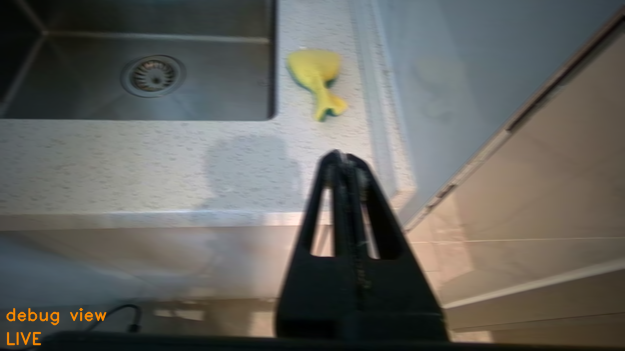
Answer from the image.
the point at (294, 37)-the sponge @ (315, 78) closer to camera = The sponge @ (315, 78).
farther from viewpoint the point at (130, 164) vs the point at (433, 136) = The point at (130, 164).
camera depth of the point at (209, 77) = 622 millimetres.
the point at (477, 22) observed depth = 187 millimetres.
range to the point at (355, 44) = 400 millimetres.
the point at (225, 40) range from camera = 672 millimetres.
